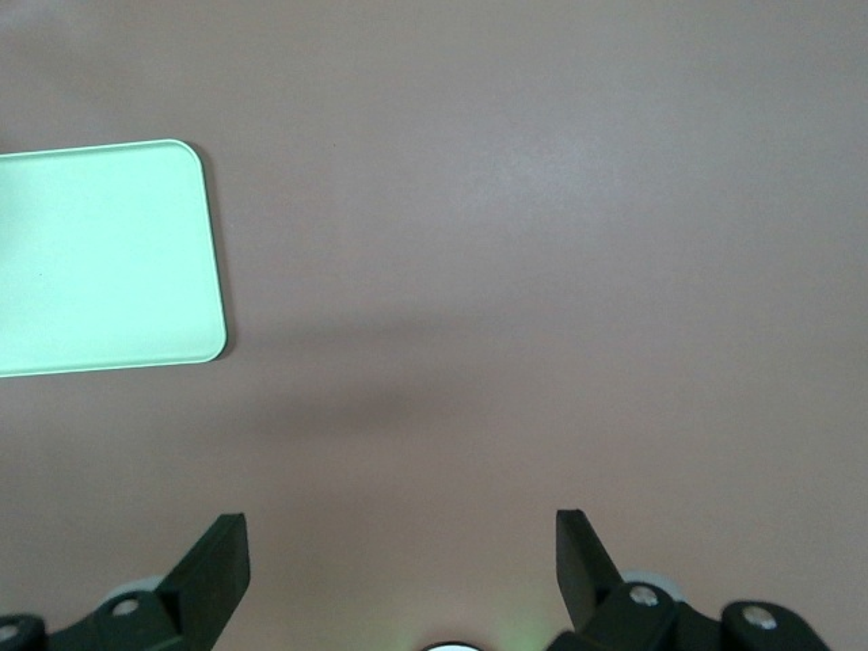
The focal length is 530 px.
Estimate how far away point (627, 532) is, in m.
0.67
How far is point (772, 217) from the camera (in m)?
0.60
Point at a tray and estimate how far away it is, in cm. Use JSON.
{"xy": [110, 285], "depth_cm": 63.8}
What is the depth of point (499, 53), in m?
0.58
